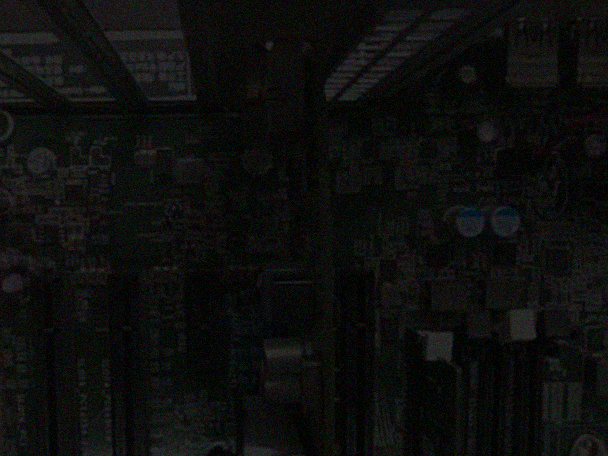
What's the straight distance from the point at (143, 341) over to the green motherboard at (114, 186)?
4.3 cm
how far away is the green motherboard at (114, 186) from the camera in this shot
18.5 cm
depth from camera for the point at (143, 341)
18.6 cm
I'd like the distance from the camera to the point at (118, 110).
18.1 cm
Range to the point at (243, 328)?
19.0 cm
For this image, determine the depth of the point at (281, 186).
19.1 cm
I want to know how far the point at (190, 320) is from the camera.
18.3 cm
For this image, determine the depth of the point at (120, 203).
18.5 cm
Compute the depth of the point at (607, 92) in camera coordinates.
19.6 cm
